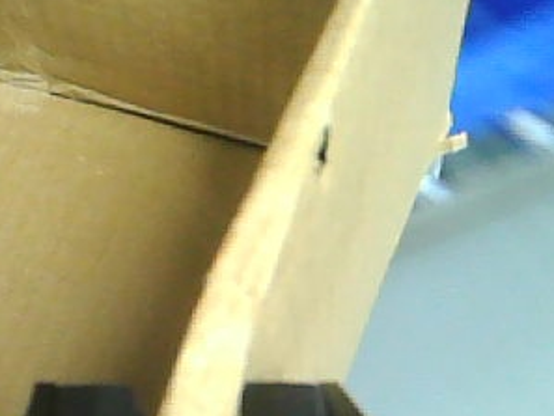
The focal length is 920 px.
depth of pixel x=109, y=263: 32.1 cm
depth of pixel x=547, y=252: 133.8 cm
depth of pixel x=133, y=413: 9.7 cm
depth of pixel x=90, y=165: 34.4 cm
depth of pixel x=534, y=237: 134.8 cm
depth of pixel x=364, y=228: 19.2 cm
